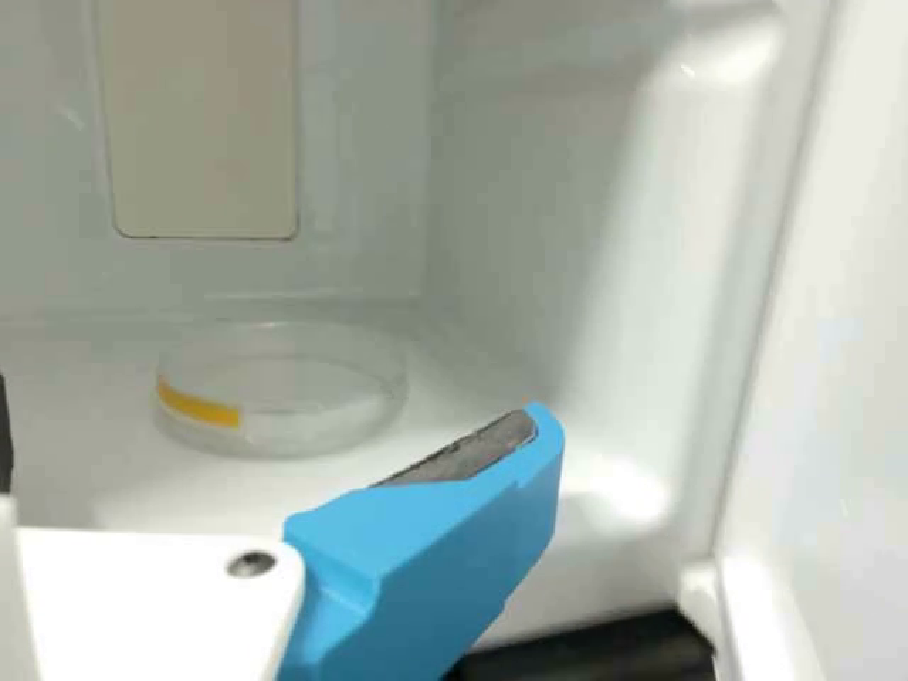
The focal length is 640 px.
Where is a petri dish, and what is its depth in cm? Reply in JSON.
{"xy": [275, 389], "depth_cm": 27.5}
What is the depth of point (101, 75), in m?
0.34
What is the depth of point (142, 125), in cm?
35.6
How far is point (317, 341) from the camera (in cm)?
31.4
